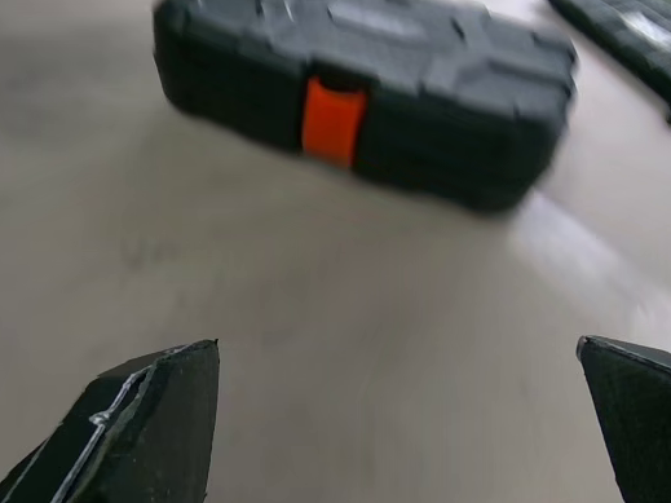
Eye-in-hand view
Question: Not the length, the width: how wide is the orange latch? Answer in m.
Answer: Approximately 0.029 m.

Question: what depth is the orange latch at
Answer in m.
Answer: Approximately 0.250 m.

